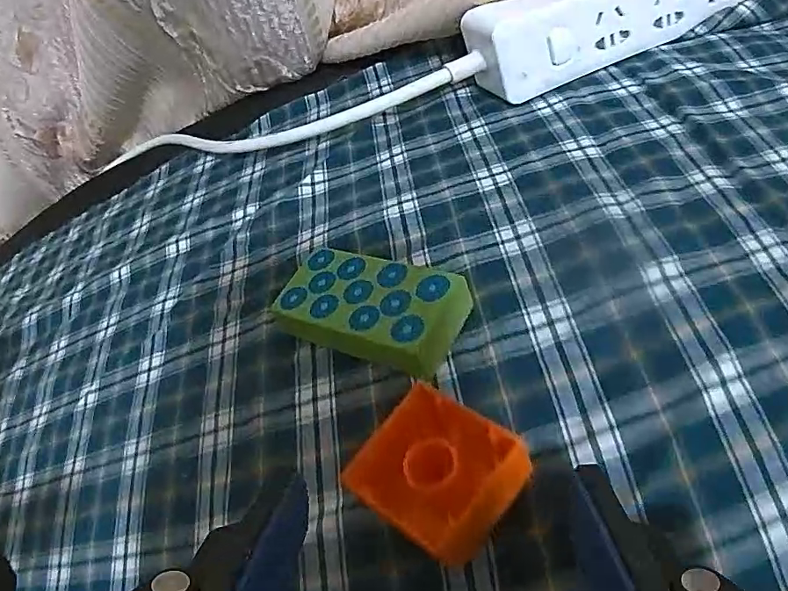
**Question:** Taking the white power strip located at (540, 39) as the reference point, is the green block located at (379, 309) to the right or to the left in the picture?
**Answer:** Left

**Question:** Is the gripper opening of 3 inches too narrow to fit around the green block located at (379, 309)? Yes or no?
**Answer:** No

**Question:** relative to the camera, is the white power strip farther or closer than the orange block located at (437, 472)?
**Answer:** Farther

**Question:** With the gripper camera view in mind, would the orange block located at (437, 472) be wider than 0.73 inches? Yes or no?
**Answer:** Yes

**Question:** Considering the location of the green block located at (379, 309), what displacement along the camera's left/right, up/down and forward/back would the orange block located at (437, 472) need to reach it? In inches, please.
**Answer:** Left: 0.7 inches, up: 1.5 inches, forward: 1.7 inches

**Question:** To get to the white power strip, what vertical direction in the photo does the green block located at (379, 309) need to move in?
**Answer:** Up

